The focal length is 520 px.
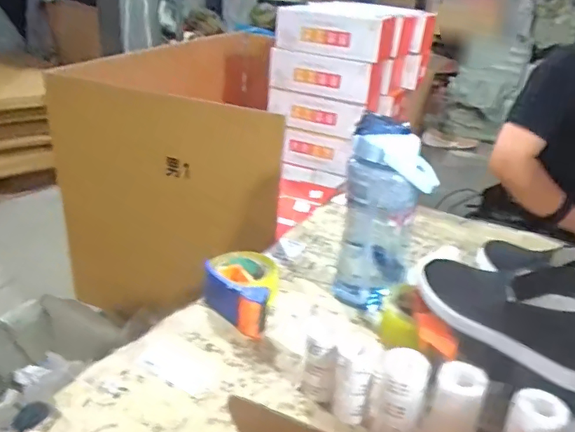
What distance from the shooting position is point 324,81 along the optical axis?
1.473 meters

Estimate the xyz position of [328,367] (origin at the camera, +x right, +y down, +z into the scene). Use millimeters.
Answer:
(47, 174, 593)

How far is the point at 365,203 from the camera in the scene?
29.66 inches

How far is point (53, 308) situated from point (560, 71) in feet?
4.212

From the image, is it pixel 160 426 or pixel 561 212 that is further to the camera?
pixel 561 212

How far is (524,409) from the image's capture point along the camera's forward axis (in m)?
0.508

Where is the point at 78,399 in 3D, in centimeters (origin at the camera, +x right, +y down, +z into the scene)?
(-24.6, 21.5, 60.5)

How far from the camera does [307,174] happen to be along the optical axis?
5.386 feet

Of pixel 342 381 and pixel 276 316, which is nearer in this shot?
pixel 342 381

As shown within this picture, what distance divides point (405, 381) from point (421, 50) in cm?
134.5

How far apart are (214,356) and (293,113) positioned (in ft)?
3.409

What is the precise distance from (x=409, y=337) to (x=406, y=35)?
3.661 feet

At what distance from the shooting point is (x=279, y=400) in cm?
62.6

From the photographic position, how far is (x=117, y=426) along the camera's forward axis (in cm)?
58.7

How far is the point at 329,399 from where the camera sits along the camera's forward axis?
24.10 inches

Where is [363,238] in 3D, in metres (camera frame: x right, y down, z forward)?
(0.115, 0.033, 0.777)

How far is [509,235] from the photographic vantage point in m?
1.141

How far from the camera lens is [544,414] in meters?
0.506

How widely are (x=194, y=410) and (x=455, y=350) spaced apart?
329mm

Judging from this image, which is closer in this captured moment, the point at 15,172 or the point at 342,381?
the point at 342,381

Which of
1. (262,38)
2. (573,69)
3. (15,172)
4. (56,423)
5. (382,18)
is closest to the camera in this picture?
(56,423)

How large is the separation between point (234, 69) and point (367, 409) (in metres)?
1.624

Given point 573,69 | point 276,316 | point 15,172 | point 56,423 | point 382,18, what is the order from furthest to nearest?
point 15,172 → point 382,18 → point 573,69 → point 276,316 → point 56,423
